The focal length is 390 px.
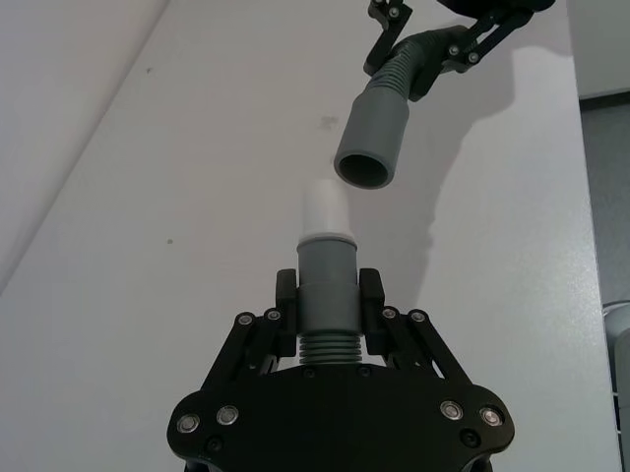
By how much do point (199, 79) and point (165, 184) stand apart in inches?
6.12

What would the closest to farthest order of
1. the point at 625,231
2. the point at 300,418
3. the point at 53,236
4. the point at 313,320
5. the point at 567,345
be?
the point at 300,418
the point at 313,320
the point at 567,345
the point at 53,236
the point at 625,231

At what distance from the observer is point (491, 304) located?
259mm

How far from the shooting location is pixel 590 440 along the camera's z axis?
0.698 feet

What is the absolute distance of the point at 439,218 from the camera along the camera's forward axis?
0.298 metres

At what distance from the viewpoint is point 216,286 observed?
0.319m

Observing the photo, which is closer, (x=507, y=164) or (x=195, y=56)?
(x=507, y=164)

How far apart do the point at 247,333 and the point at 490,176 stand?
0.793 ft

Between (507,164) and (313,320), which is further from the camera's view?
(507,164)

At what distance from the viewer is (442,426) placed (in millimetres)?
103

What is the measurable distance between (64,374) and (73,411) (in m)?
0.035

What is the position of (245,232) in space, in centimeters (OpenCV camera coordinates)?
(-6.0, -0.4, 33.9)

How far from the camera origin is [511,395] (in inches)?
9.07

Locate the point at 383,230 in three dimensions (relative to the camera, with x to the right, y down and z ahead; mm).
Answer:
(55, -6, 305)

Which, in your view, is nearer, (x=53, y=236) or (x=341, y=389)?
(x=341, y=389)

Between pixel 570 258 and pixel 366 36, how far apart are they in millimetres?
301

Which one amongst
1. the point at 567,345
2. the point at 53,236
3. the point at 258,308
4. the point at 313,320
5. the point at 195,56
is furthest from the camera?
the point at 195,56

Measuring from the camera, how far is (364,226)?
31.1 centimetres

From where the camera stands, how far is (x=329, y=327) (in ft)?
0.502

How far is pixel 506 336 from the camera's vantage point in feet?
0.811

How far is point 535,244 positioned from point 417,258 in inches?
3.20

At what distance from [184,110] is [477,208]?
0.339m

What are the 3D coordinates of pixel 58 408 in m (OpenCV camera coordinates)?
(-0.197, 0.132, 0.296)
